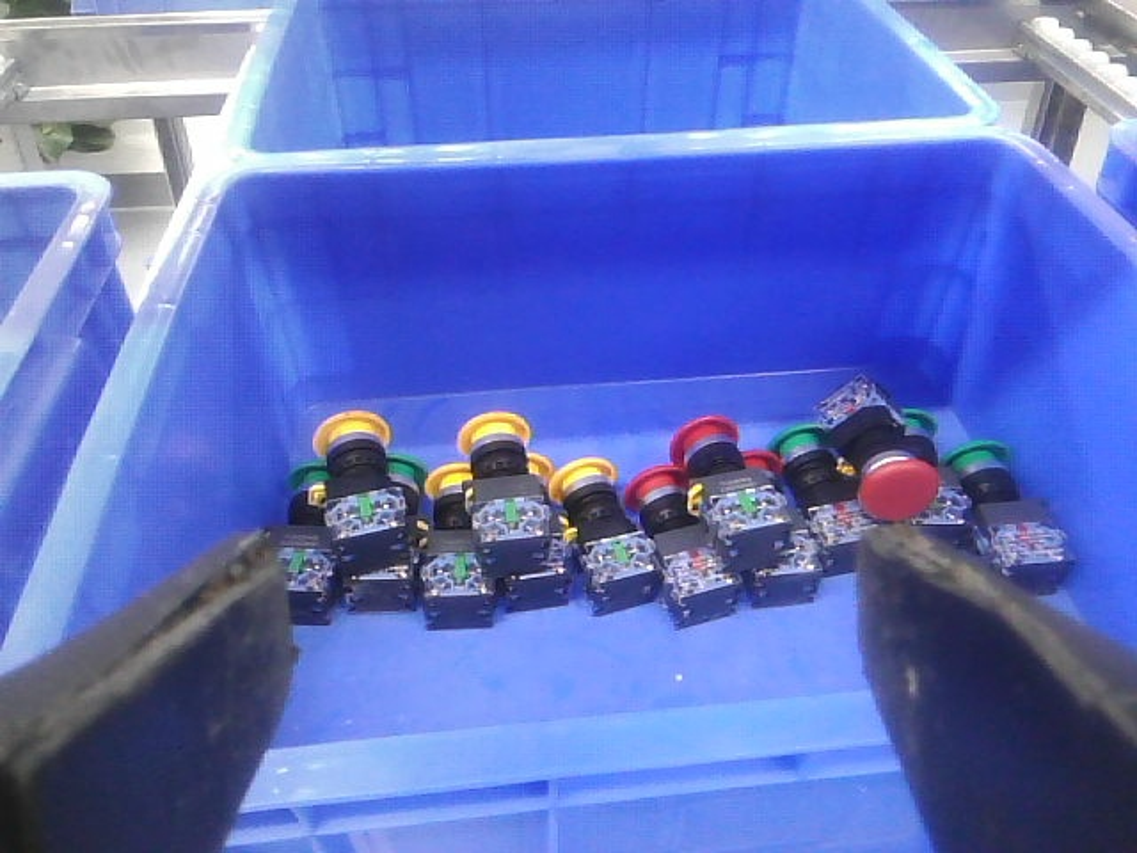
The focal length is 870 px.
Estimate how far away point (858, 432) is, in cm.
45.5
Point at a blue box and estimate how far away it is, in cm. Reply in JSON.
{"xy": [345, 71], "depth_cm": 71.7}
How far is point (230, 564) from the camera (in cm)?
9.1
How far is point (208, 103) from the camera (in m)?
1.024
